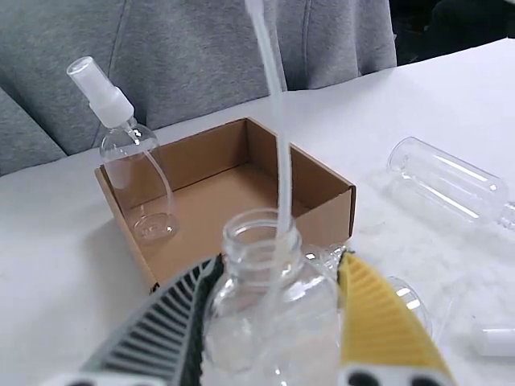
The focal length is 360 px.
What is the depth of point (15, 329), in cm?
28.5
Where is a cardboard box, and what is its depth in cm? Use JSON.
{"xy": [220, 170], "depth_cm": 41.6}
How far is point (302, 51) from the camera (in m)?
0.550
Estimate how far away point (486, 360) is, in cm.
21.6
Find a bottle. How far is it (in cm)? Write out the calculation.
Pixel: (129, 148)
Endpoints: (101, 156), (154, 136)
Span in pixels = sqrt((154 - 101)^2 + (156 - 136)^2) = 57 px
True span: about 4.4 cm
Distance from the camera = focal length * true span / span in pixels = 360 * 4.4 / 57 = 27.8 cm
